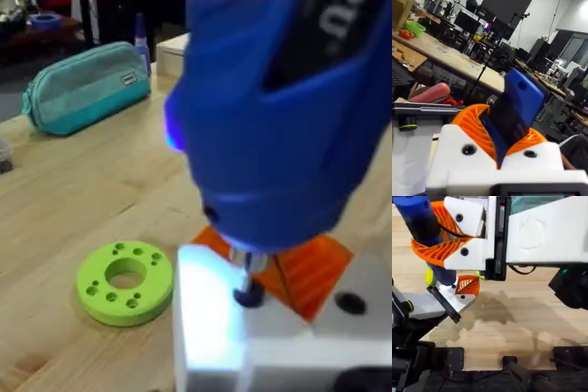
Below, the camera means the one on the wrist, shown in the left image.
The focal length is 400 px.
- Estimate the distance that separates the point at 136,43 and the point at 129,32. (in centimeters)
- That's roughly 167.8cm.
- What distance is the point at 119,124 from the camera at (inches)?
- It's 24.8in away.
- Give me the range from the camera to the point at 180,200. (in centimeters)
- Looks like 47.9cm.
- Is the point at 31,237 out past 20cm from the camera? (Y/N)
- Y
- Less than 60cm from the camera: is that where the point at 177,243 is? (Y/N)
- Y
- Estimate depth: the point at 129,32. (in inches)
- About 89.7in from the camera.
